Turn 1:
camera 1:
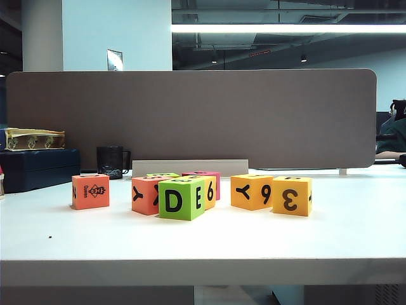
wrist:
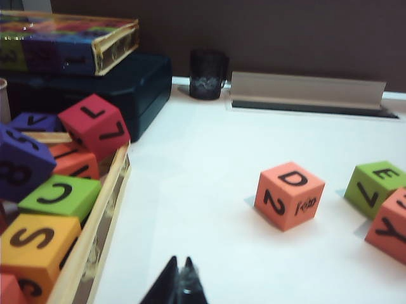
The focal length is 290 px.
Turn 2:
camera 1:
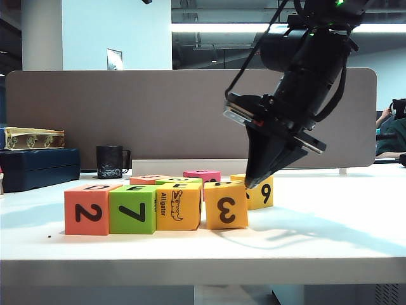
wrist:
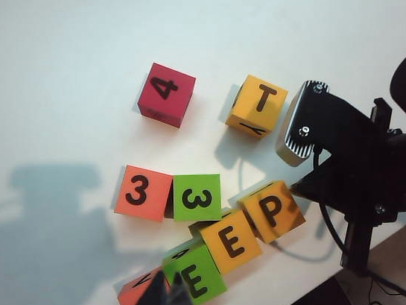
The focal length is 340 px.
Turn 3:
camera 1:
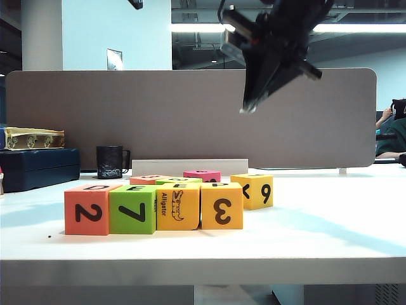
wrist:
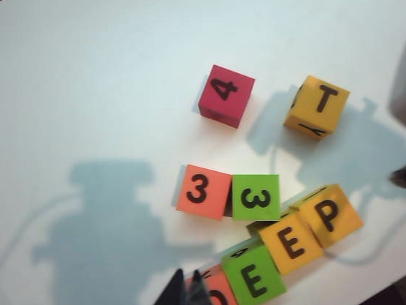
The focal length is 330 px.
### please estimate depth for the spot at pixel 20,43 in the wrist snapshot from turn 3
Approximately 17 inches

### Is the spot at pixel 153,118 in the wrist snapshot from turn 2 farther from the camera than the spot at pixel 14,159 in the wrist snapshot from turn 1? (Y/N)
Y

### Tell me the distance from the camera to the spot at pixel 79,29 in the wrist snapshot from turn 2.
Approximately 17 inches

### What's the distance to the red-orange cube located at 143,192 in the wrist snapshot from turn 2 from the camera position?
Approximately 14 inches

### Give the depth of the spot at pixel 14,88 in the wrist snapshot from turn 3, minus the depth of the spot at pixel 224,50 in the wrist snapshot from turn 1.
-10 inches

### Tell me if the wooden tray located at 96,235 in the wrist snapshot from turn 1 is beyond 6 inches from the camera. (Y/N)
Y

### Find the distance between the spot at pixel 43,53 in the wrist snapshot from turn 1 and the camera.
Approximately 17 inches

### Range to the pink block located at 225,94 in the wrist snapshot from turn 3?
Approximately 15 inches

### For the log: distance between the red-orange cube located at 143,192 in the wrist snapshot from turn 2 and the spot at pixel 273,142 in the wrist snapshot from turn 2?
Approximately 7 inches

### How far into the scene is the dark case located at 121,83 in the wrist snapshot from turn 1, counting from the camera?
Approximately 17 inches

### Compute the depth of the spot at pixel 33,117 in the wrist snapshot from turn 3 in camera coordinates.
Approximately 17 inches

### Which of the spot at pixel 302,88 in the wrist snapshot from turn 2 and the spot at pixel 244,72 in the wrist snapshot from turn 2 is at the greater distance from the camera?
The spot at pixel 244,72 in the wrist snapshot from turn 2

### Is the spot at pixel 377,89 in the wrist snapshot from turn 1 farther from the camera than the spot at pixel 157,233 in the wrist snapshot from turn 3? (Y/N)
Y

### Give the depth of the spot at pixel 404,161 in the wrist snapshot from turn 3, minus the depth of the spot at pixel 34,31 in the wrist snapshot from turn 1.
-3 inches

